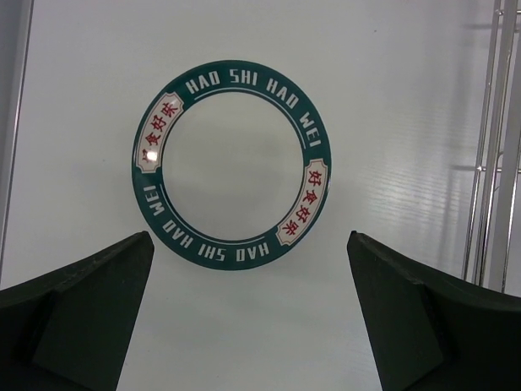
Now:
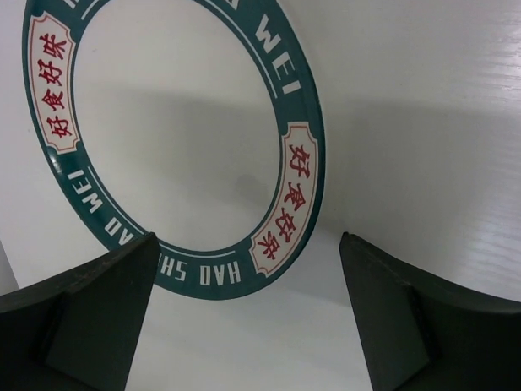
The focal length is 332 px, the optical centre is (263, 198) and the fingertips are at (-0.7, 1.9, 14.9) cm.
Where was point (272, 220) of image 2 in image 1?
[293, 213]
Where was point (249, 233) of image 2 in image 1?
[276, 223]
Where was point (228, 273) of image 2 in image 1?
[259, 250]
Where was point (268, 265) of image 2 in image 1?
[290, 238]
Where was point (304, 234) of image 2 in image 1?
[315, 215]
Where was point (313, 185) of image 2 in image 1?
[323, 188]
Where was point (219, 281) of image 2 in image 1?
[252, 257]
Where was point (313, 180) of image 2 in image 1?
[323, 186]
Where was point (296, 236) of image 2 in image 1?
[310, 218]
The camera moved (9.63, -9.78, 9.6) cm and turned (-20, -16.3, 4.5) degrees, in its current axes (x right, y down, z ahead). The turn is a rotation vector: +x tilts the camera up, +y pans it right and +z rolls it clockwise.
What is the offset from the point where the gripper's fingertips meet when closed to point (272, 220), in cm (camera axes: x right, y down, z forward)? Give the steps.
Same point in image 1: (293, 213)
Lens distortion: small
Without the rotation = (293, 213) rotated by (20, 16.3, -4.5) degrees = (395, 83)
Disparity in y = 83 - 220 = -137 px
Pixels from centre = 83 - 198 = -115 px
Depth = (focal length * move down - pixels from centre * move ahead) / disparity = (332 * (-9.78) - (-115) * 9.6) / (-137) = (-3246.96 - (-1104)) / (-137) = -2142.96 / (-137) = 15.6 cm
Right of the camera = (x - centre x) * depth / focal length = (272 - 263) * 15.6 / 332 = 0.4 cm
Down from the camera = (y - centre y) * depth / focal length = (220 - 198) * 15.6 / 332 = 1.0 cm
From the fingertips = (right, down, depth) - fingertips = (0.4, 1.0, 15.6) - (-0.7, 1.9, 14.9) = (1.1, -0.9, 0.7) cm
Would closing now pinch that exact spot? maybe
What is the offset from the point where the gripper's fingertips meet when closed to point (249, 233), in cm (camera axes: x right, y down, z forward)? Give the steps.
Same point in image 1: (276, 223)
Lens distortion: small
Without the rotation = (276, 223) rotated by (20, 16.3, -4.5) degrees = (375, 97)
Disparity in y = 97 - 233 = -136 px
Pixels from centre = 97 - 198 = -101 px
Depth = (focal length * move down - pixels from centre * move ahead) / disparity = (332 * (-9.78) - (-101) * 9.6) / (-136) = (-3246.96 - (-969.6)) / (-136) = -2277.36 / (-136) = 16.7 cm
Right of the camera = (x - centre x) * depth / focal length = (249 - 263) * 16.7 / 332 = -0.7 cm
Down from the camera = (y - centre y) * depth / focal length = (233 - 198) * 16.7 / 332 = 1.8 cm
From the fingertips = (right, down, depth) - fingertips = (-0.7, 1.8, 16.7) - (-0.7, 1.9, 14.9) = (0.0, -0.1, 1.8) cm
Would closing now pinch that exact spot? maybe
